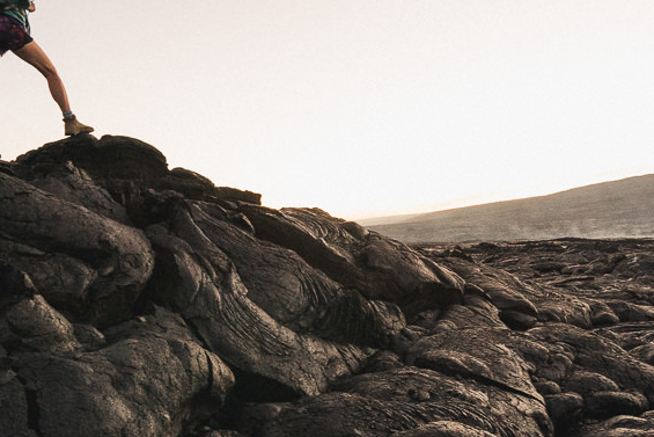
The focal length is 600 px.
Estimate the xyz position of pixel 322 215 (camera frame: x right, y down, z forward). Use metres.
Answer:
(-0.07, -0.03, 8.81)

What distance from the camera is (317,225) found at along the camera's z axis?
809cm

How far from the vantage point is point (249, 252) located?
6449 millimetres

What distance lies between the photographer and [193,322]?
532 centimetres

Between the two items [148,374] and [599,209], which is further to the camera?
[599,209]

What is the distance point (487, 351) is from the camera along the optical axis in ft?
21.4

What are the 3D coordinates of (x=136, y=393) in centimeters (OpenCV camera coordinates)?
(-137, 126, 423)

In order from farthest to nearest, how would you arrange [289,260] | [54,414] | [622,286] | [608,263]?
[608,263] > [622,286] > [289,260] > [54,414]

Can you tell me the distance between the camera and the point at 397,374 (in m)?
5.74

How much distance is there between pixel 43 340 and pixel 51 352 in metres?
0.13

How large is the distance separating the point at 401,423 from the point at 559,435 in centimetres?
181

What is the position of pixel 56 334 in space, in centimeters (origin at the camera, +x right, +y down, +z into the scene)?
(-198, 86, 436)

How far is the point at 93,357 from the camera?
430 centimetres

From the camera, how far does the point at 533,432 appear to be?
5.27m

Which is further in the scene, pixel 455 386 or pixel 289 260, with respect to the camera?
pixel 289 260

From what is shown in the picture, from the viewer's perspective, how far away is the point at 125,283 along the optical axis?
202 inches

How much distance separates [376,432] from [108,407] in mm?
2106

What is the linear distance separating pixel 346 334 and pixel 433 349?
3.18ft

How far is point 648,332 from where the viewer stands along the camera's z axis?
8.60 metres

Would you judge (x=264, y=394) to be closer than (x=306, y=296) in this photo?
Yes

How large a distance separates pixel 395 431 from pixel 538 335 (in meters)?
3.37

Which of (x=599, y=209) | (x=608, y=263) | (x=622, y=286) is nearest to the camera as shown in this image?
(x=622, y=286)

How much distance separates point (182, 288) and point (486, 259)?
49.3 feet
